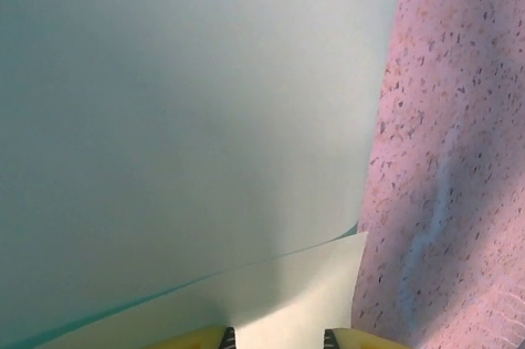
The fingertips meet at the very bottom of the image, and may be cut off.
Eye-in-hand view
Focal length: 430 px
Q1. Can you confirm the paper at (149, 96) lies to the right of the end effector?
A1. No

